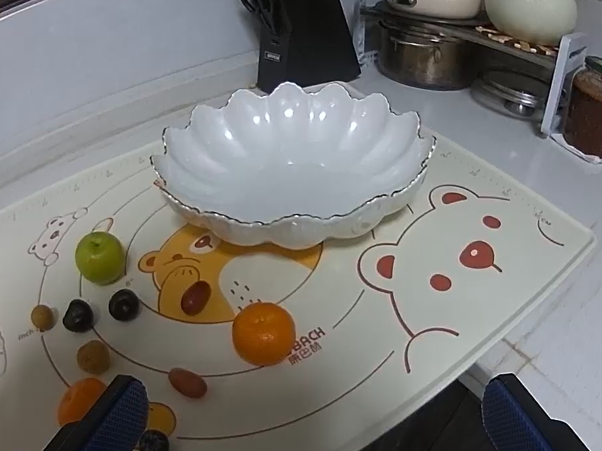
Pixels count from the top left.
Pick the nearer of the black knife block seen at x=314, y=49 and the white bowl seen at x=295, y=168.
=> The white bowl, by the look of it.
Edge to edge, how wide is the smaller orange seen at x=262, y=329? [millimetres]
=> Probably around 45 mm.
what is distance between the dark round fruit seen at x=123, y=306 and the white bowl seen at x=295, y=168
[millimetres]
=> Approximately 256 mm.
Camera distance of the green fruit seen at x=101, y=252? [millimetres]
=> Looks like 327 mm.
